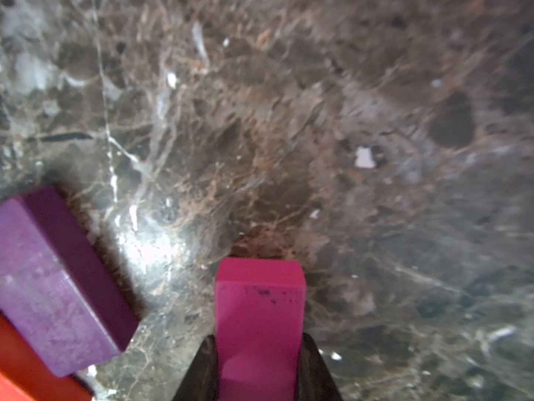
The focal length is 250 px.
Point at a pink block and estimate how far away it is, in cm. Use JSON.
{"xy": [260, 287], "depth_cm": 7.8}
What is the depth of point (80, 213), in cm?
9.0
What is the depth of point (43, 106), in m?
0.080
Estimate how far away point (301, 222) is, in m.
0.091
